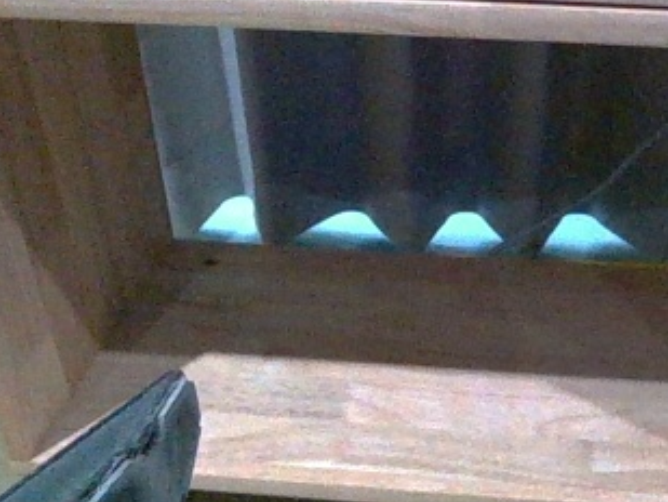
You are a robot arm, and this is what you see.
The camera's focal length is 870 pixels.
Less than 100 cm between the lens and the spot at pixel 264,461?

yes

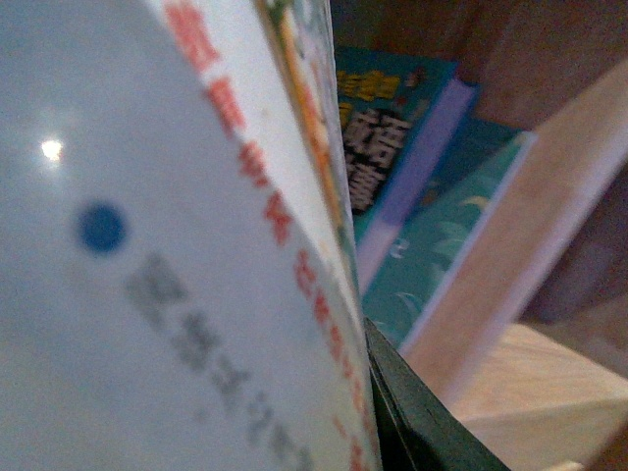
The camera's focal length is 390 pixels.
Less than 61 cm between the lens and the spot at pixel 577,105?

yes

